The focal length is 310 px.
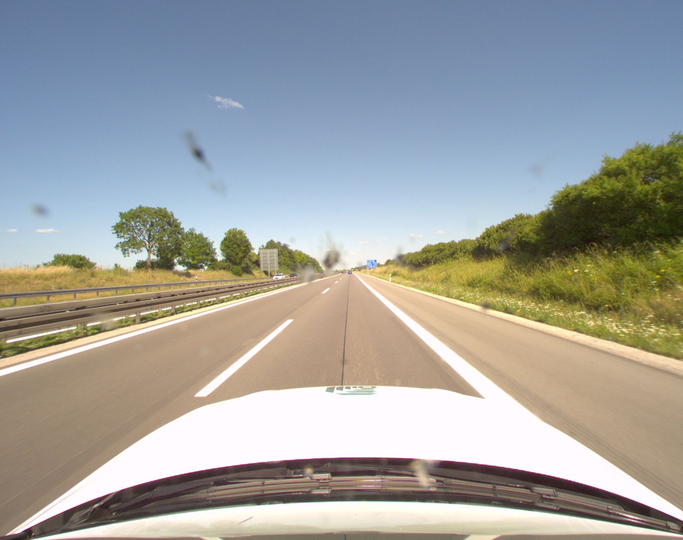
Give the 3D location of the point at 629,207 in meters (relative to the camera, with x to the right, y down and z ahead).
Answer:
(11.38, -2.43, 12.05)

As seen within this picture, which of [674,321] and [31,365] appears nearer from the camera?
[31,365]

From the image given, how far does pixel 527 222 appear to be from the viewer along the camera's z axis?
20.5 meters

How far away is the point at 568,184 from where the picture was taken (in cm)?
1385

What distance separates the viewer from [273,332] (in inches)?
310

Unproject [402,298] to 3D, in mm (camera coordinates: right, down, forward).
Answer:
(3223, 1496, 16245)

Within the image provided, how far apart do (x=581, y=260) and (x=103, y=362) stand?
15402 mm

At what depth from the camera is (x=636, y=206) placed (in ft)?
37.1

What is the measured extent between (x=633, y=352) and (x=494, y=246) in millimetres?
19479

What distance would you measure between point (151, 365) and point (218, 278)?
2094 inches

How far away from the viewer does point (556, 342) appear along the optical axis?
20.8 ft

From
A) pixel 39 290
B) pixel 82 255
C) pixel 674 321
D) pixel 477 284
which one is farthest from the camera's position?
pixel 82 255

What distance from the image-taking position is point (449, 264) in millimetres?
31963

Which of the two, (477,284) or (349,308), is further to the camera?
(477,284)

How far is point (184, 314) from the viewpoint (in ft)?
39.2

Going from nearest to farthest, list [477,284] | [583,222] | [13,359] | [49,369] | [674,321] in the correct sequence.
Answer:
[49,369]
[13,359]
[674,321]
[583,222]
[477,284]

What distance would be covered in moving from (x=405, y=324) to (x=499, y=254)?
60.2 feet

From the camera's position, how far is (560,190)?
1374cm

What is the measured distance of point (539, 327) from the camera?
7.90m

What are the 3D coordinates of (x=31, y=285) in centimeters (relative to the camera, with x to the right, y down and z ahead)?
(-2334, 114, 2391)

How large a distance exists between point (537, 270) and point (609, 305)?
5.79 metres

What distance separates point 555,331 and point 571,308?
4274 mm

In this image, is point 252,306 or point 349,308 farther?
point 252,306
